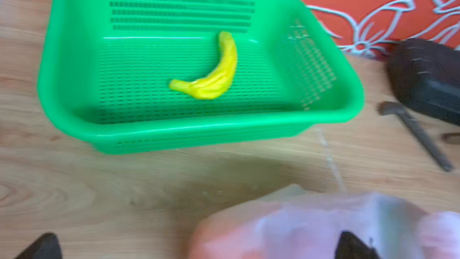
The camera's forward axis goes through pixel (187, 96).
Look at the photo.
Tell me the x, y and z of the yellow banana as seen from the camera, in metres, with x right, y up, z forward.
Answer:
[0.025, 0.005, 0.391]
